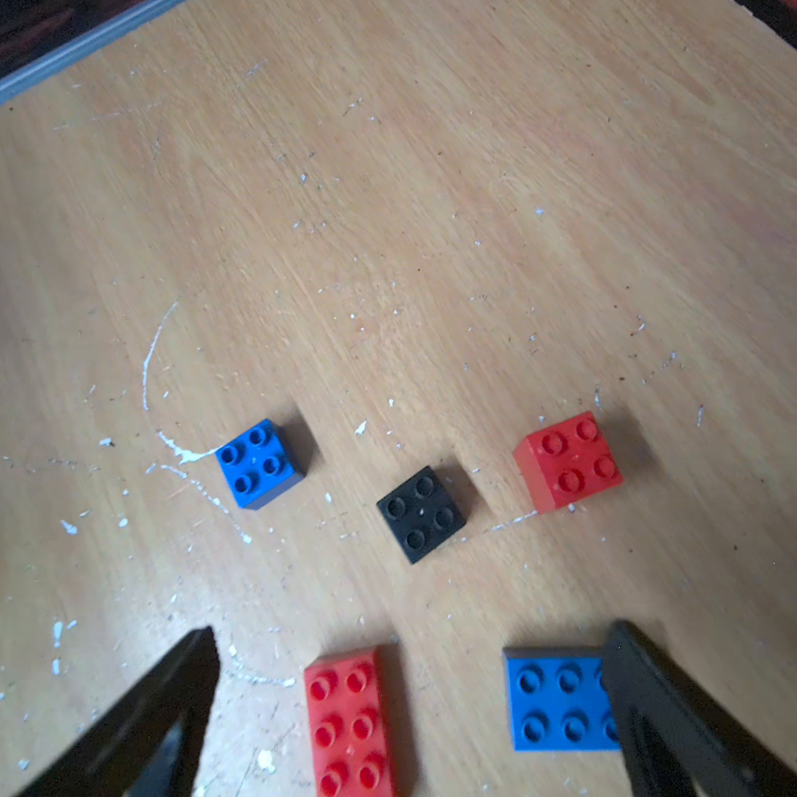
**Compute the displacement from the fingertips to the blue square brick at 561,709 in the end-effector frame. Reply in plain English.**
For the jaws to reach the blue square brick at 561,709, they need to travel 6.4 cm right, 9.8 cm down and 4.6 cm forward.

